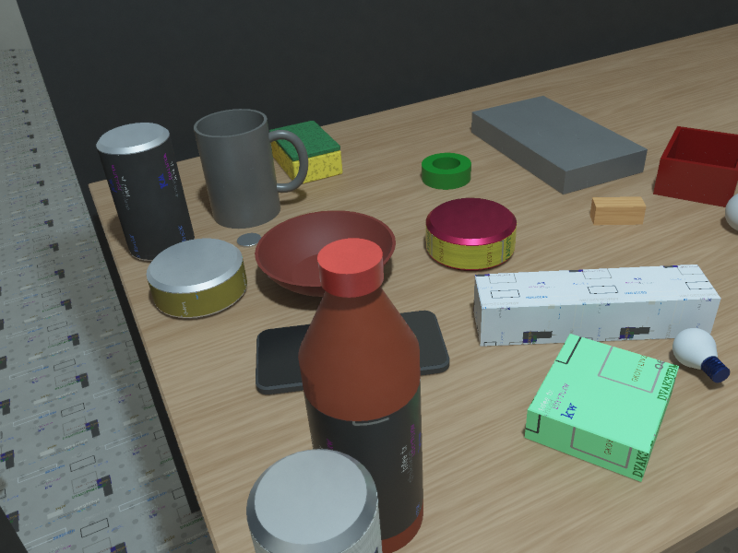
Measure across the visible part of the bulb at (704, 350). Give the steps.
Actual size ≈ 2.5 cm
Opposite edges: (695, 368), (712, 337)
Size in the image = √((712 - 695)² + (368 - 337)²) = 35 px
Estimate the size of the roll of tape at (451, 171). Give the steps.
Actual size ≈ 5.4 cm
Opposite edges: (422, 171), (470, 171)
Size in the image = 470 - 422 = 48 px
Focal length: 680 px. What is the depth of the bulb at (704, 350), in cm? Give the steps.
Depth = focal length · actual size / size in the image = 680 · 2.5 / 35 = 48.6 cm
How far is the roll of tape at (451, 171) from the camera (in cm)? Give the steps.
Depth = focal length · actual size / size in the image = 680 · 5.4 / 48 = 76.5 cm
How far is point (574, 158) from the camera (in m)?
0.737
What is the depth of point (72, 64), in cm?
79.4
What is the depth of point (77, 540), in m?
1.223
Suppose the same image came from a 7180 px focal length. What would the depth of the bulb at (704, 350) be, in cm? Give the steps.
Depth = focal length · actual size / size in the image = 7180 · 2.5 / 35 = 512.9 cm
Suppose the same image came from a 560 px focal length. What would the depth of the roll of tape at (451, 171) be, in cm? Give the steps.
Depth = focal length · actual size / size in the image = 560 · 5.4 / 48 = 63.0 cm
